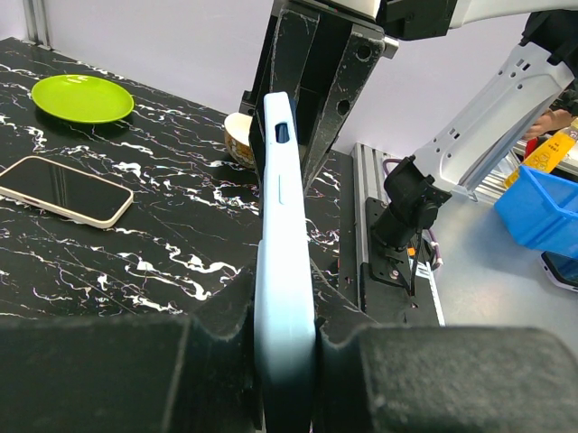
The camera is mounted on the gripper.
Of the surface at (355, 234) and the surface at (252, 292), the one farther from the camera is the surface at (355, 234).
Between the surface at (429, 154) and the surface at (155, 34), the one that lies farther from the camera is the surface at (155, 34).
The surface at (500, 61) sits 0.709 m from the camera.
The scene depth at the surface at (474, 262) is 0.657 m.
